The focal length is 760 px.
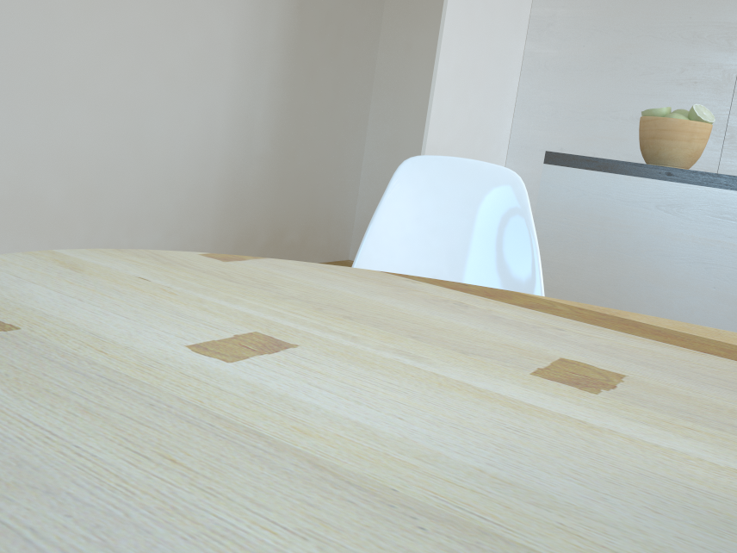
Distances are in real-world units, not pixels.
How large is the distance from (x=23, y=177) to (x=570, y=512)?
3372 mm

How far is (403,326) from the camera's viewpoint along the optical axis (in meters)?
0.80

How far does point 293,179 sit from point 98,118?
1562 millimetres

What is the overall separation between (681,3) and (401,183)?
114 inches

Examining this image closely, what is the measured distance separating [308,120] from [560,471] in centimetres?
460

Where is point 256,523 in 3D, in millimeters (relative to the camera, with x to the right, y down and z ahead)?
(-54, 118, 370)

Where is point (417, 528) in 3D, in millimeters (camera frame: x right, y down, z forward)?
(24, 126, 387)

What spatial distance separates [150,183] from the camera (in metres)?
3.93

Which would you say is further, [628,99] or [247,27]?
[247,27]

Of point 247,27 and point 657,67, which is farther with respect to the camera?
point 247,27

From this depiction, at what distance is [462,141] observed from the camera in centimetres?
381

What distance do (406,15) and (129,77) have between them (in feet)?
7.56

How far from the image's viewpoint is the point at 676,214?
216cm

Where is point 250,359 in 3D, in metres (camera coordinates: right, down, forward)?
(-0.09, 0.07, 0.62)

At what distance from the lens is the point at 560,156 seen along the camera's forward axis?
2.33m

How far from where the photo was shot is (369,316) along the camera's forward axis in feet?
2.69

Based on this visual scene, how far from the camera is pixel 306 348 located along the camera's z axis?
67 centimetres

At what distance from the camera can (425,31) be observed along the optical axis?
519 centimetres

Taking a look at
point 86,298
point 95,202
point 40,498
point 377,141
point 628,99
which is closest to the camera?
point 40,498

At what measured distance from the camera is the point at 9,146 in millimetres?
3232

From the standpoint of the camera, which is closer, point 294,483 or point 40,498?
point 40,498

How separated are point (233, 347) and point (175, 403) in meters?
0.14

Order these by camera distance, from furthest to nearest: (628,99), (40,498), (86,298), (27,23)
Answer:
(628,99), (27,23), (86,298), (40,498)
